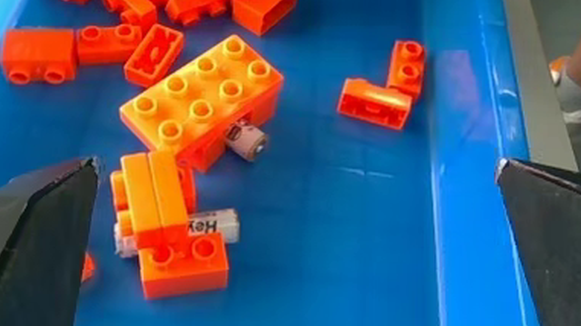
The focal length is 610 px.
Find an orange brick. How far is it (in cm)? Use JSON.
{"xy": [194, 265], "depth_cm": 21.1}
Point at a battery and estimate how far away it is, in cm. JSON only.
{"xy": [244, 139], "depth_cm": 24.6}
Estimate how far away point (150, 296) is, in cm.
21.7
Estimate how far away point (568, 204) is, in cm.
8.0
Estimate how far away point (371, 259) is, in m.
0.235
